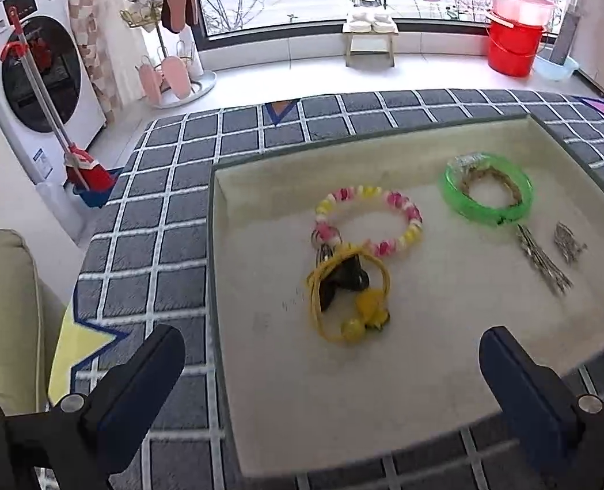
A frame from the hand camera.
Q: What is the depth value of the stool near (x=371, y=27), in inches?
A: 58.2
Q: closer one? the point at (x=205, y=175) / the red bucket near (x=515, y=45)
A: point at (x=205, y=175)
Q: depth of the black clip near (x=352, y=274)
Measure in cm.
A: 20.4
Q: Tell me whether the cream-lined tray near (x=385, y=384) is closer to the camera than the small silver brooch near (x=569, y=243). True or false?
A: true
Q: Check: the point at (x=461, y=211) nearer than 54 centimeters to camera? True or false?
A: true
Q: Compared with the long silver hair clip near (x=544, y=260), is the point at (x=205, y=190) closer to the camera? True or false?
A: false
